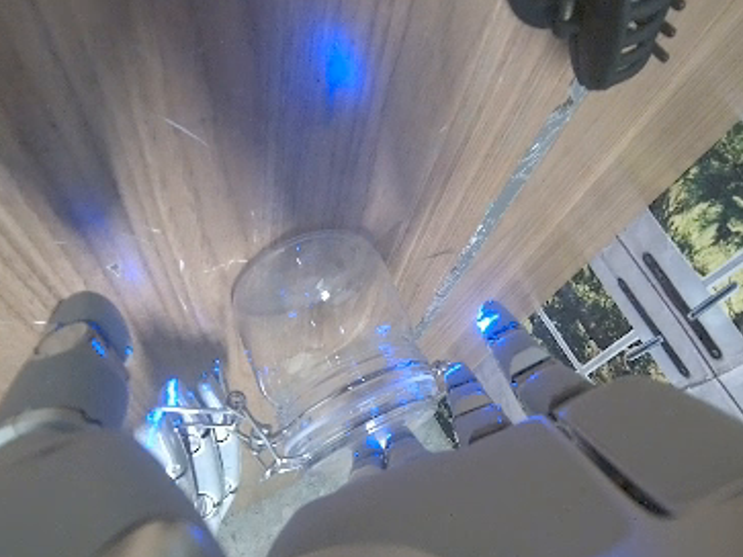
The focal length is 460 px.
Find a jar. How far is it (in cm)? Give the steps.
Pixel: (314, 347)
Endpoints: (278, 242), (364, 436)
Size in the image = sqrt((364 - 278)**2 + (436 - 242)**2) = 212 px
True size ~ 8.6 cm
Depth = focal length * true size / size in the image = 460 * 8.6 / 212 = 18.7 cm
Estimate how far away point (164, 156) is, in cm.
13.8
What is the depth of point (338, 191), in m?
0.194
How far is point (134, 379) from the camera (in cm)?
24.1
